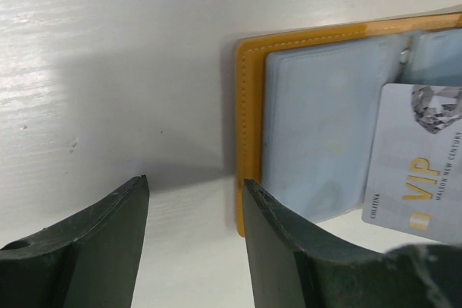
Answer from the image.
fingertips → the pale VIP card - 0.115 m
